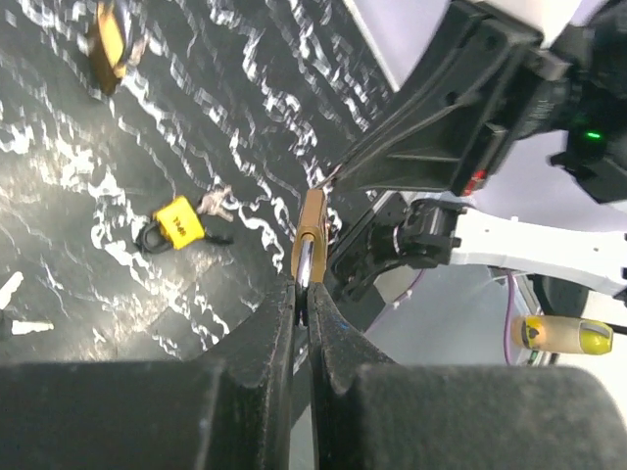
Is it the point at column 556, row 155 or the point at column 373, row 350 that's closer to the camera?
the point at column 373, row 350

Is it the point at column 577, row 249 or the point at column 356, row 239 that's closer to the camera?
the point at column 577, row 249

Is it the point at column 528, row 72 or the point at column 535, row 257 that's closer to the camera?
the point at column 528, row 72

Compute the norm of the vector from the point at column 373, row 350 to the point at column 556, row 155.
~12.0 inches

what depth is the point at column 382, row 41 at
~28.8 inches

